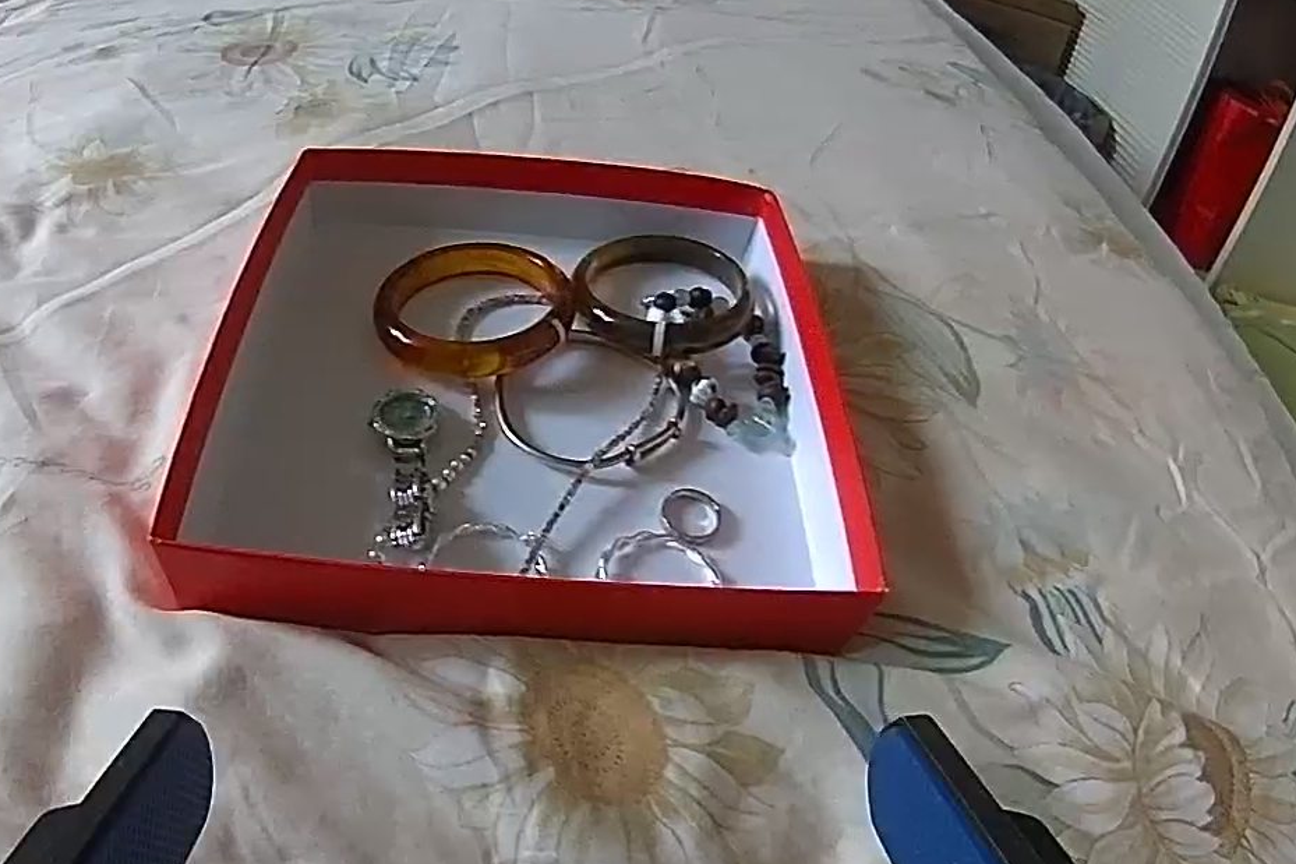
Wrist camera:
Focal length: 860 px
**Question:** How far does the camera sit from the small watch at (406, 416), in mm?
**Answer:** The small watch at (406, 416) appears at a camera distance of 291 millimeters.

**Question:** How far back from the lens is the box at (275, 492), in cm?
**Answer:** Measured from the camera, the box at (275, 492) is 26.9 centimeters away.

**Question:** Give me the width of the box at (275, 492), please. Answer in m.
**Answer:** To fit around the box at (275, 492), the fingers should spread 0.210 meters.

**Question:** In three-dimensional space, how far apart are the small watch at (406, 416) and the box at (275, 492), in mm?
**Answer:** Straight-line distance, the small watch at (406, 416) to the box at (275, 492): 52 millimeters.

